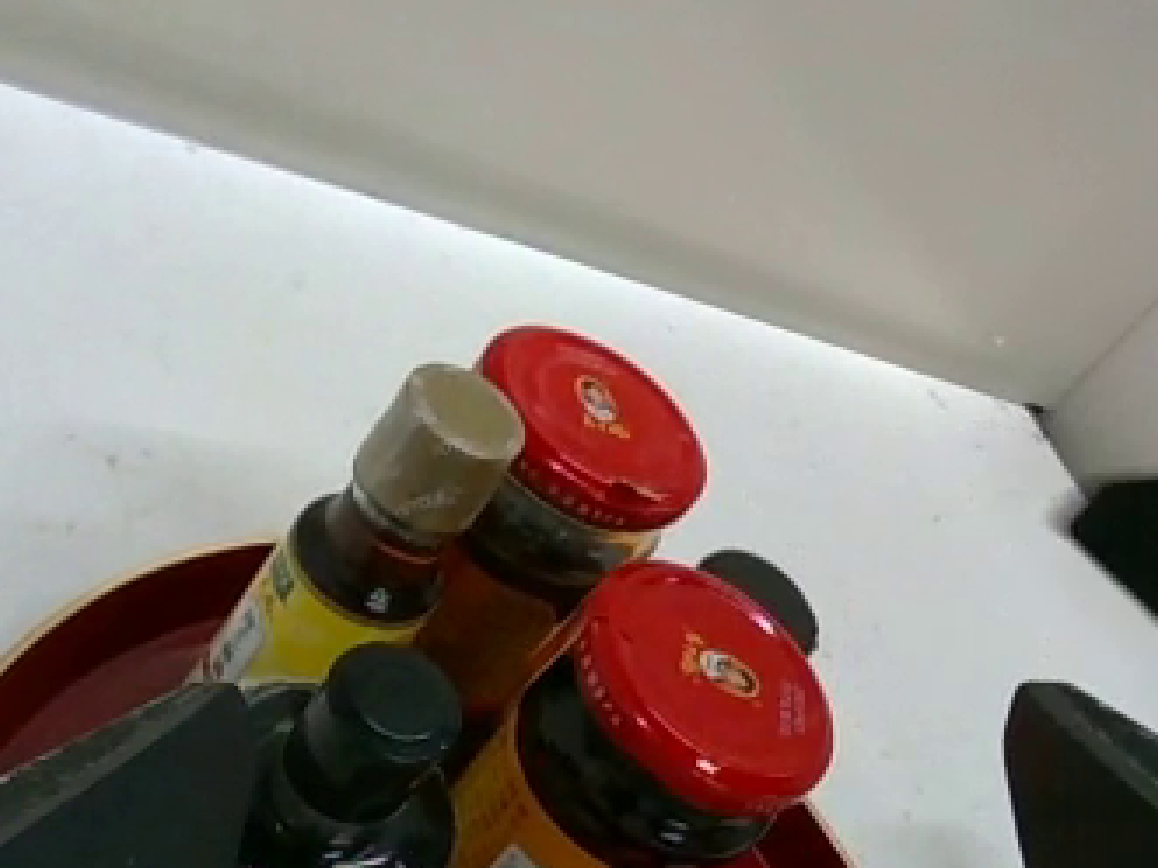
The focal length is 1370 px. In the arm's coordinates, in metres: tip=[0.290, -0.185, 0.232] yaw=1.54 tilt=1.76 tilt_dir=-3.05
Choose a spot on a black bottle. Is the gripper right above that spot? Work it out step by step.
Black bottle: pixel (351, 838)
Where the gripper would land: below the image
Gap right in the image ≈ 0.001 m
Gap up in the image ≈ 0.052 m
Image right, in the arm's axes = (cos(yaw), sin(yaw)) = (cos(1.54), sin(1.54)) = (0.031, 1.000)
Image up, in the arm's axes = (-sin(yaw), cos(yaw)) = (-1.000, 0.031)
Move = gap right × image right + gap up × image up = 0.001 × (0.031, 1.000) + 0.052 × (-1.000, 0.031) = (-0.052, 0.003) m
Goal = tip + move = (0.290, -0.185) + (-0.052, 0.003) = (0.238, -0.182) m
Distance to move = √((-0.052)² + 0.003²) = 0.052 m
Lined up (within 0.02 m)? 0.052 ≥ 0.02, so no
